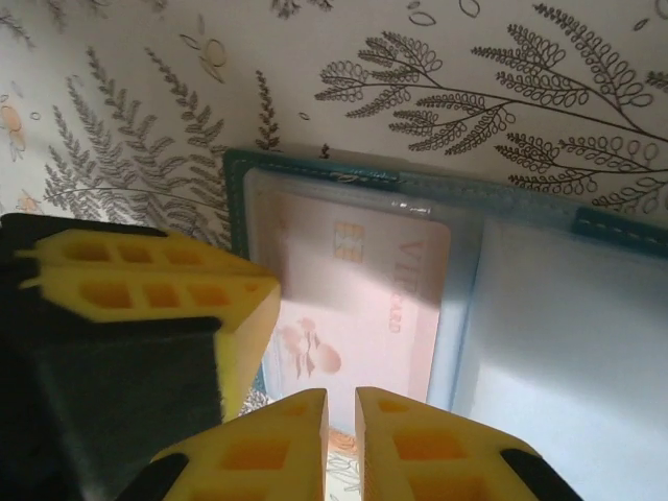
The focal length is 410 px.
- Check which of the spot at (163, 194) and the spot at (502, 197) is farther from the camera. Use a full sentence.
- Between the spot at (502, 197) and the spot at (163, 194), the one that lies farther from the camera is the spot at (163, 194).
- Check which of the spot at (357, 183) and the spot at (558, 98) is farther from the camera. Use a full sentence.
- Between the spot at (558, 98) and the spot at (357, 183), the one that lies farther from the camera is the spot at (357, 183).
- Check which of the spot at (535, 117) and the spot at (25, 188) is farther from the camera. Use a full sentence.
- Between the spot at (25, 188) and the spot at (535, 117), the one that lies farther from the camera is the spot at (25, 188).
